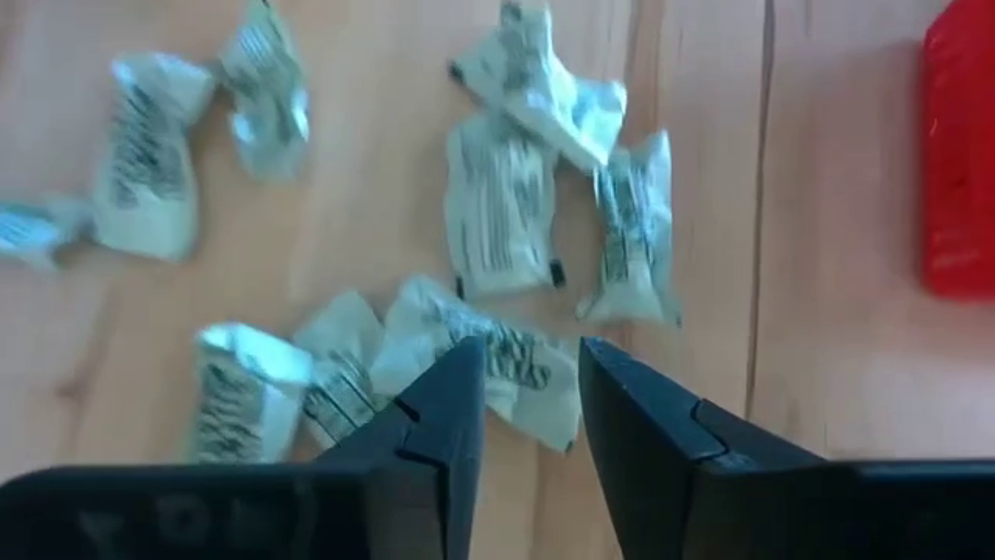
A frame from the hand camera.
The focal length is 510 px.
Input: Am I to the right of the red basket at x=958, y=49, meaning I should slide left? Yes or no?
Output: no
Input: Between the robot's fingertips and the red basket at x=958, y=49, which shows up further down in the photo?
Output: the robot's fingertips
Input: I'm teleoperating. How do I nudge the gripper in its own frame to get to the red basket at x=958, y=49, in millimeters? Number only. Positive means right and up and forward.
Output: 123, 66, 63
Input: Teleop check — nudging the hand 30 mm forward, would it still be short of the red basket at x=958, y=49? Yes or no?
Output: yes
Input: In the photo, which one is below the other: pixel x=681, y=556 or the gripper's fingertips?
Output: pixel x=681, y=556
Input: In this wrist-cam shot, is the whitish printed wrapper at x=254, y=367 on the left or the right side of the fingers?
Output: left
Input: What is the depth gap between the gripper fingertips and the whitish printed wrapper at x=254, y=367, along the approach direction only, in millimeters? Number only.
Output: 8
